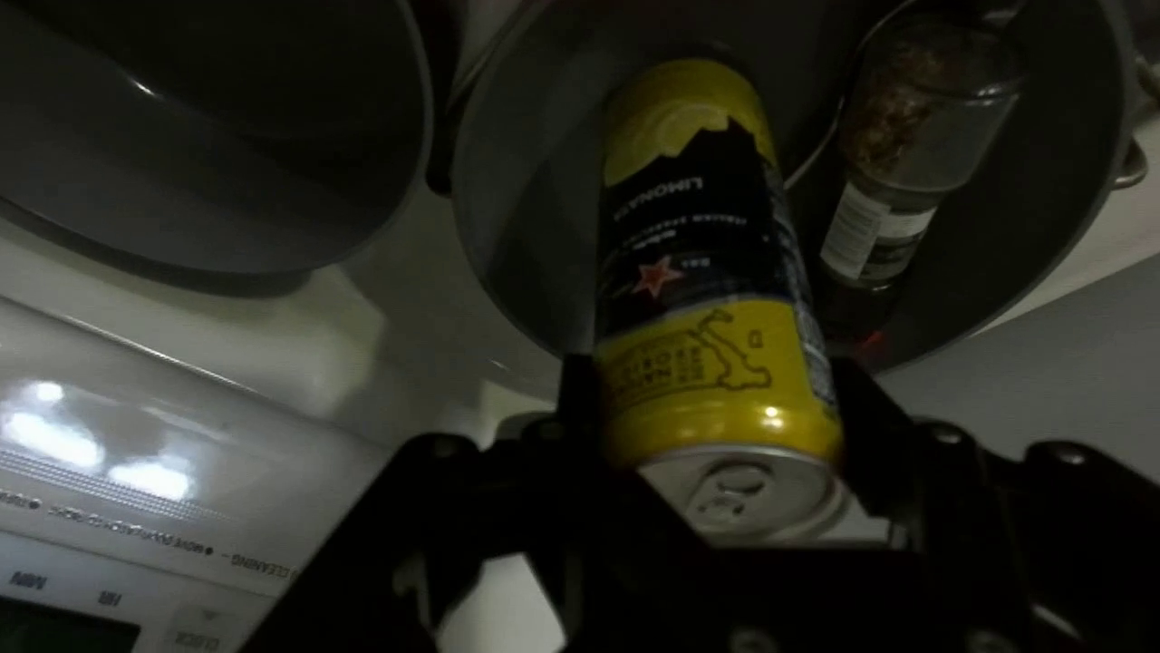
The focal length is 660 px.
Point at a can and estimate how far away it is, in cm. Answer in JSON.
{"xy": [699, 254], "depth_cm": 15.2}
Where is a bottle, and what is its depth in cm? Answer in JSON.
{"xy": [897, 171], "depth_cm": 19.9}
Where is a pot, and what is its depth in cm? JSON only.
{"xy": [209, 217], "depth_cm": 25.3}
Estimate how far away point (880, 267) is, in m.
0.232
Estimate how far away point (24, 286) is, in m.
0.255
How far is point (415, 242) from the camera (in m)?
0.317
